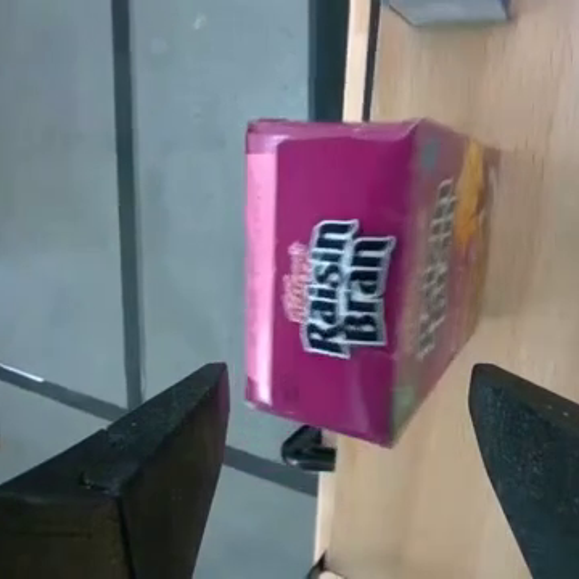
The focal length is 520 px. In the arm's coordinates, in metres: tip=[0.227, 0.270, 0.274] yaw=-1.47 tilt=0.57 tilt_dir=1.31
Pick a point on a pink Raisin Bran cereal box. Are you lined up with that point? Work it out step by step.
Pink Raisin Bran cereal box: pixel (369, 192)
Where the gripper would land: (368, 374)
Gap right in the image ≈ 0.000 m
Gap up in the image ≈ 0.040 m
Image right, in the arm's axes = (cos(yaw), sin(yaw)) = (cos(-1.47), sin(-1.47)) = (0.101, -0.995)
Image up, in the arm's axes = (-sin(yaw), cos(yaw)) = (0.995, 0.101)
Move = gap right × image right + gap up × image up = 0.000 × (0.101, -0.995) + 0.040 × (0.995, 0.101) = (0.040, 0.004) m
New position = tip + move = (0.227, 0.270) + (0.040, 0.004) = (0.267, 0.274) m
Length of the move = √(0.040² + 0.004²) = 0.040 m
Lined up (within 0.02 m)? 0.040 ≥ 0.02, so no
